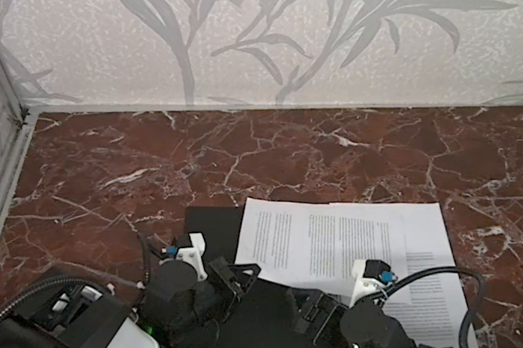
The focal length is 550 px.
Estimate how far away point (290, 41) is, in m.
1.149
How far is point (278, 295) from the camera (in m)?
0.845
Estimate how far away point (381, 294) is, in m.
0.777
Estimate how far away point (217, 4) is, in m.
1.081
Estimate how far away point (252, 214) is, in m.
1.053
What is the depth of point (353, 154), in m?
1.166
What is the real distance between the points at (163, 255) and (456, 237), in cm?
54.4
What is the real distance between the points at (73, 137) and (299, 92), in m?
0.504
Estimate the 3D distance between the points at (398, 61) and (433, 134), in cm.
17.7
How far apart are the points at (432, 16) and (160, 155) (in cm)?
62.0
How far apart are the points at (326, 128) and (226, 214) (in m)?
0.307
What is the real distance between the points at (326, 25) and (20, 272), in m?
0.747
